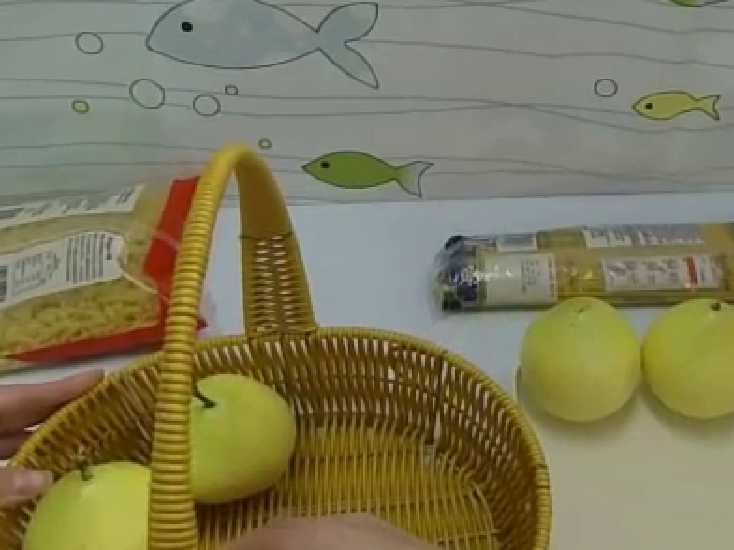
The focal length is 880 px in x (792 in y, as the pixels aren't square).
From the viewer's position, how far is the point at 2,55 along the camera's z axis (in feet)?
2.107

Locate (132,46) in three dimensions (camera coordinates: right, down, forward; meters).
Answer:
(-0.169, -0.185, 0.636)

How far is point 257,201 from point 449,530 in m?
0.229

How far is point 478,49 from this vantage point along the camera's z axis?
625 mm

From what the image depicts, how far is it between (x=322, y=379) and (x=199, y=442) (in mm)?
98

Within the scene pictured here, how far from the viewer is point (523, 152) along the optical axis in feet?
2.221

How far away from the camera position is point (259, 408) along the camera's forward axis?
1.587ft

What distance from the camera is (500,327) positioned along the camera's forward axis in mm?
620

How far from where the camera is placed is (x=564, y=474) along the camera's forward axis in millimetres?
522

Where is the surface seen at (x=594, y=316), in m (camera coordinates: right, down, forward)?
(0.131, 0.027, 0.502)

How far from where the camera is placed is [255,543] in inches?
16.13

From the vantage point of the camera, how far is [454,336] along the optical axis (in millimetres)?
624

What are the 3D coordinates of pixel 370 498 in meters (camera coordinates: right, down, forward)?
(0.004, 0.140, 0.527)

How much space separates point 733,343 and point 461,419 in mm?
166

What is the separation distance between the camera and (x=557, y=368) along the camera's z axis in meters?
0.514
